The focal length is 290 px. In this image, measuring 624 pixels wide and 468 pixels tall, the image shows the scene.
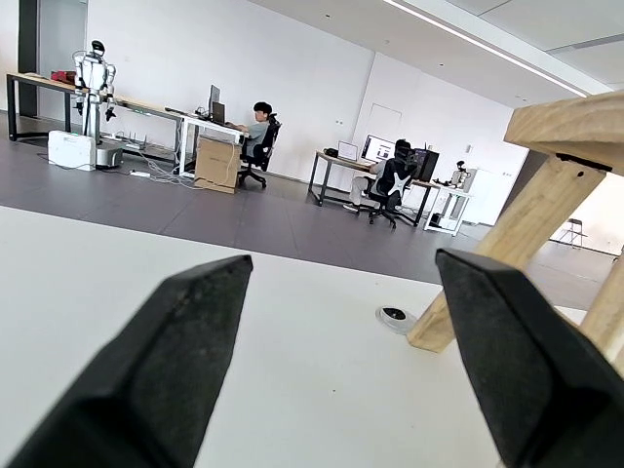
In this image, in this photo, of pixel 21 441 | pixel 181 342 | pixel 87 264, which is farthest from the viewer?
pixel 87 264

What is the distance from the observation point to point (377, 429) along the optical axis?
222mm

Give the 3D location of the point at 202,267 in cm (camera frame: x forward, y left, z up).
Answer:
(7.9, 3.4, -0.5)

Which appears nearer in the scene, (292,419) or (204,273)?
(204,273)

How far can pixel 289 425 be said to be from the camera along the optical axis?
0.20 metres

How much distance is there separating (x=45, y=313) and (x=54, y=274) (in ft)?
0.21

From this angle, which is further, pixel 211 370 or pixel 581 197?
pixel 581 197

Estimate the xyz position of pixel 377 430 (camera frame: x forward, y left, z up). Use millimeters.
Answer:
(221, -37, -136)

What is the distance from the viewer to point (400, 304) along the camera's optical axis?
1.423 ft

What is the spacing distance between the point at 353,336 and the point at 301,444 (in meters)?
0.14

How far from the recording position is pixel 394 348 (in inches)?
12.87

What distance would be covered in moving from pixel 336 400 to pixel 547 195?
0.24 meters

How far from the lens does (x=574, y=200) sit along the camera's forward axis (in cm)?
23.8

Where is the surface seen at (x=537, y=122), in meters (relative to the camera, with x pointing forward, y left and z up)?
(0.229, -0.163, 0.098)

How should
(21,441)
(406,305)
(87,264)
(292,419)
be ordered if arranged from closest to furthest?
1. (21,441)
2. (292,419)
3. (87,264)
4. (406,305)

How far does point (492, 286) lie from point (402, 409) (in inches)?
8.71

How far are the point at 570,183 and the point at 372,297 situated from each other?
0.26 metres

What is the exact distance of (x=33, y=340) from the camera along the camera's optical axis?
0.21 metres

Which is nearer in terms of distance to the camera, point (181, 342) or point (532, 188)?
point (181, 342)

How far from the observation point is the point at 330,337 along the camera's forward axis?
1.029 feet

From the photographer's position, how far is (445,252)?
9.3 cm

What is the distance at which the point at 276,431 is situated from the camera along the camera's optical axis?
0.648ft

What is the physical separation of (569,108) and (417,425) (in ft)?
0.85
